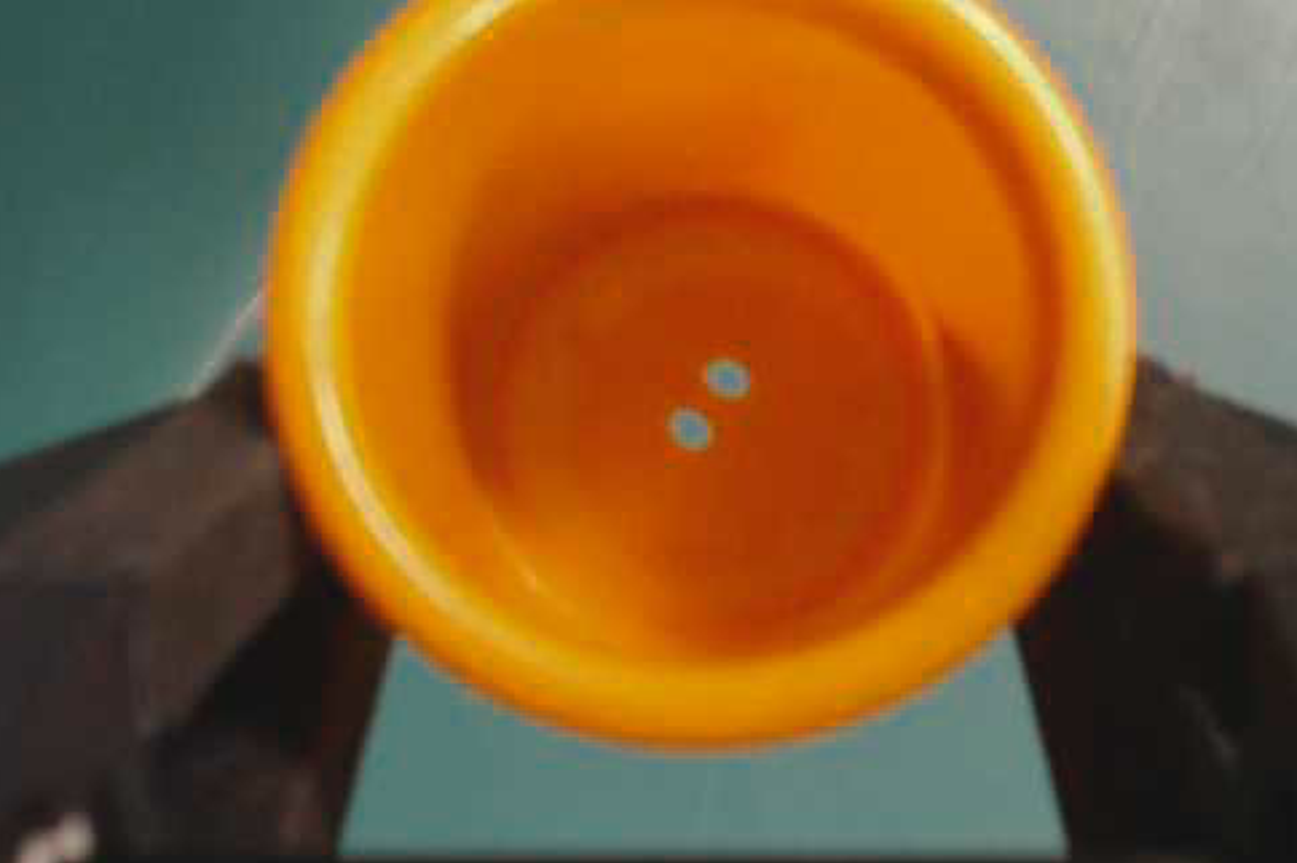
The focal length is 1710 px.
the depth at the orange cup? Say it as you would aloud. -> Sixteen centimetres.
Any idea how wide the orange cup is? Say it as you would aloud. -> Six centimetres.
